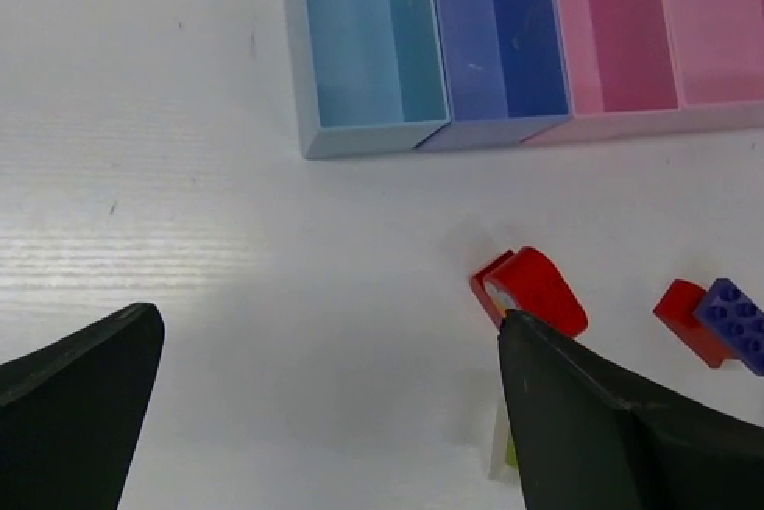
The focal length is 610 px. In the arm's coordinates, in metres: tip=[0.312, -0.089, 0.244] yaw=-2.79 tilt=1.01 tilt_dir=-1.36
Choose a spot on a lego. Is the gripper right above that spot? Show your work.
Lego: pixel (727, 309)
Going straight down, the gripper lands at: (255, 318)
Gap right in the picture ≈ 0.293 m
Gap up in the picture ≈ 0.007 m
Picture right, in the arm's axes = (cos(yaw), sin(yaw)) = (cos(-2.79), sin(-2.79)) = (-0.939, -0.344)
Picture up, in the arm's axes = (-sin(yaw), cos(yaw)) = (0.344, -0.939)
Move = gap right × picture right + gap up × picture up = 0.293 × (-0.939, -0.344) + 0.007 × (0.344, -0.939) = (-0.273, -0.107) m
Target = tip + move = (0.312, -0.089) + (-0.273, -0.107) = (0.039, -0.196) m
Distance to move = √((-0.273)² + (-0.107)²) = 0.293 m
Lined up (within 0.02 m)? 0.293 ≥ 0.02, so no
